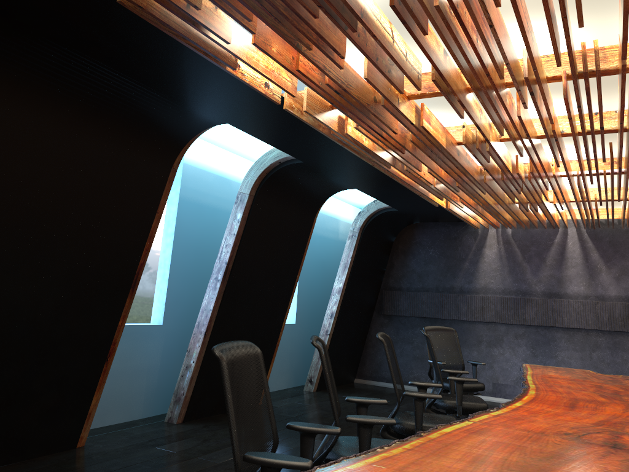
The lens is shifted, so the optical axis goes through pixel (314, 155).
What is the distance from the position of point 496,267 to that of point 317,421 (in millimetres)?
4528

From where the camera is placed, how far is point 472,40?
3.02 meters

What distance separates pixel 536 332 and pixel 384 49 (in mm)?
7670

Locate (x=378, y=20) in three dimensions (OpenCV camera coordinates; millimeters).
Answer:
(364, -771, 3087)

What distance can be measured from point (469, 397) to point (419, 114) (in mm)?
3186

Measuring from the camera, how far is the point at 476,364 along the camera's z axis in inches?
280

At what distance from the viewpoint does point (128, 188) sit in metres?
4.93

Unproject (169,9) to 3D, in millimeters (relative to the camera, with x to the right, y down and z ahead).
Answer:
(-777, -782, 2893)

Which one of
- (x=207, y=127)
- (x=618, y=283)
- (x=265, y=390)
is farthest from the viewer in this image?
(x=618, y=283)

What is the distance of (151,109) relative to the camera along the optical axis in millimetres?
4713

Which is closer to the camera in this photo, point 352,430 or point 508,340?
point 352,430

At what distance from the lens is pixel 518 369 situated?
9.07 m

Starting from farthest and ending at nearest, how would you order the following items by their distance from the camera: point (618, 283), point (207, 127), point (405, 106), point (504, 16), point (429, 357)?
point (618, 283), point (429, 357), point (207, 127), point (405, 106), point (504, 16)

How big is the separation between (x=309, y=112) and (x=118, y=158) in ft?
5.90

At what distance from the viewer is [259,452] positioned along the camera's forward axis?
7.58 ft

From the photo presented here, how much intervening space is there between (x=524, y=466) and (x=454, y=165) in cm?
357

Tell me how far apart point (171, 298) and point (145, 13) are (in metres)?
4.76

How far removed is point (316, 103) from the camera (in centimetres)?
444

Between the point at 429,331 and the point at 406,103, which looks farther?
the point at 429,331

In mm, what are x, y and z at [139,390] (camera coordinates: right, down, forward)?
(-2050, 2760, 6320)

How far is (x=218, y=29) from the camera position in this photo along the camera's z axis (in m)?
3.14

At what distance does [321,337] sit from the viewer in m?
9.12
